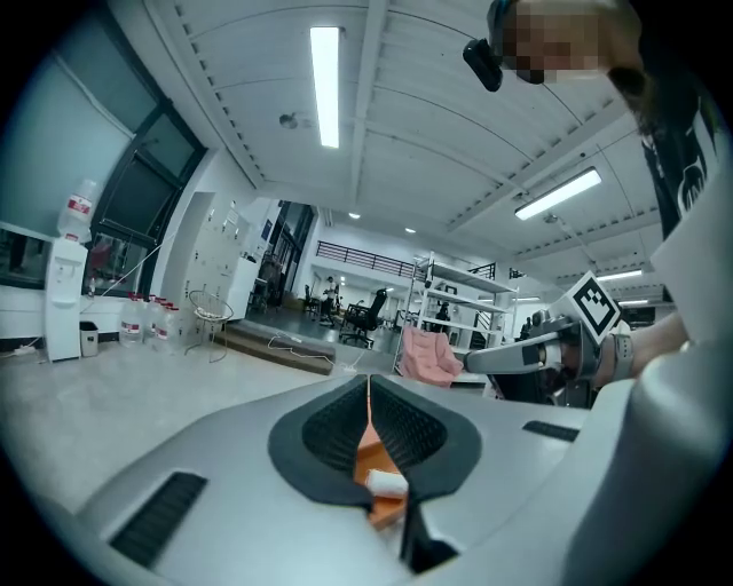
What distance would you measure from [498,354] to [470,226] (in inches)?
143.93

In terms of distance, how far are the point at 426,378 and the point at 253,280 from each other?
10.195ft

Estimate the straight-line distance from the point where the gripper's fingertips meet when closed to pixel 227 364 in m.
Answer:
2.304

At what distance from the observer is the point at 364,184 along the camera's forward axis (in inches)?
102.55

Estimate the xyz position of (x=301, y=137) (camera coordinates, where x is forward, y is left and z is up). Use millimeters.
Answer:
(1765, 872, 2068)

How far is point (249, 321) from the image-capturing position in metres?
2.741

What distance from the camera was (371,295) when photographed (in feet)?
17.311

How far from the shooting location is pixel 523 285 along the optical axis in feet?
15.732

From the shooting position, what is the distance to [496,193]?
6.157ft

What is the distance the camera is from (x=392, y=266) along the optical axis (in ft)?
16.484

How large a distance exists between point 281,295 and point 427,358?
175.63 inches

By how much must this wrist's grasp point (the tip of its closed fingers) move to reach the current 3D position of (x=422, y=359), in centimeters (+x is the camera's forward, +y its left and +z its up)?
(196.3, -68.7, -80.3)

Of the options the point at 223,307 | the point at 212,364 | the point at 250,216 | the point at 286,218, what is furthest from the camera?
the point at 286,218

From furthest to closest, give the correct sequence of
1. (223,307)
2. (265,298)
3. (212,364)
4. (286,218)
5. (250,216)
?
(286,218) → (265,298) → (250,216) → (223,307) → (212,364)

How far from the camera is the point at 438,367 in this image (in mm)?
1966

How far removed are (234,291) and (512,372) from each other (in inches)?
124.78

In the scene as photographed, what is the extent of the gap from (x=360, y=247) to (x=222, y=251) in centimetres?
360.6

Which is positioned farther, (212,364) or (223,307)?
(223,307)

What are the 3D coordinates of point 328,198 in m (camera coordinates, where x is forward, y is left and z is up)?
(2.916, 0.722, 1.740)

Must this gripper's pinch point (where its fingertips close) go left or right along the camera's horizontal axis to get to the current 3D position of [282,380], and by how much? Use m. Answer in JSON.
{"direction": "left", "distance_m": 0.969}

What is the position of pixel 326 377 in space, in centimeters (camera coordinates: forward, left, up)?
(211.9, 53.2, -111.1)

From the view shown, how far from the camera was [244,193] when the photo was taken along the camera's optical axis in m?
2.507

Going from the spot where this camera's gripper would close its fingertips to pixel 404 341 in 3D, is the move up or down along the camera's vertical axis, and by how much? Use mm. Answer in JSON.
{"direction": "down", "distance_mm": 563}

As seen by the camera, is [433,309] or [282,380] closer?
[282,380]

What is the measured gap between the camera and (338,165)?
7.351ft

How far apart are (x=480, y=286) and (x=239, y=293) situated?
14.284 ft

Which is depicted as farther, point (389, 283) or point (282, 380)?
point (389, 283)
